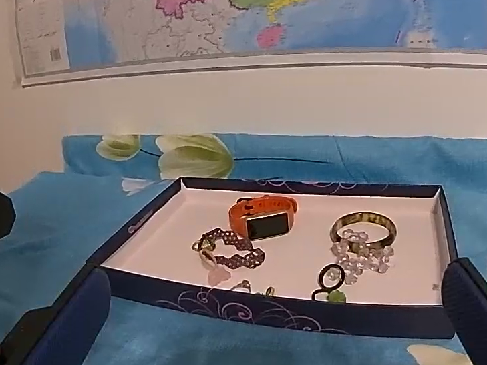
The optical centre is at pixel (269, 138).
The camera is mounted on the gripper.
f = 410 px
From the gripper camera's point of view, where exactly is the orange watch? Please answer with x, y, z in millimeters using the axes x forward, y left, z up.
(385, 8, -61)
